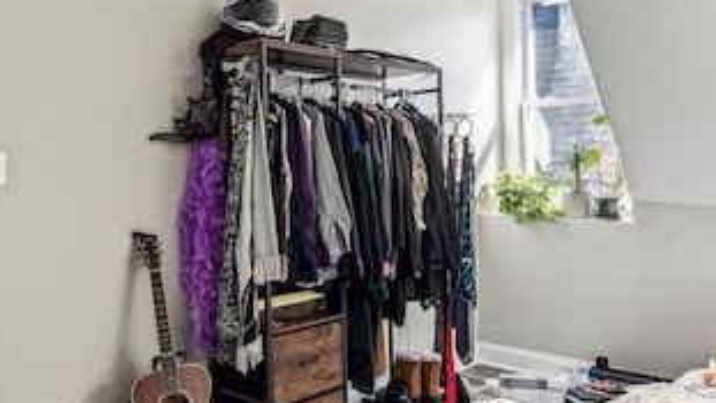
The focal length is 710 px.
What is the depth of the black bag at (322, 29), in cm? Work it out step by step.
Edge pixels: (291, 26), (349, 37)
Physical span ≈ 25.9 cm
Apparent span = √((349 - 291)² + (37 - 26)²) = 59 px
Depth = focal length · physical span / apparent span = 710 · 25.9 / 59 = 311.7 cm
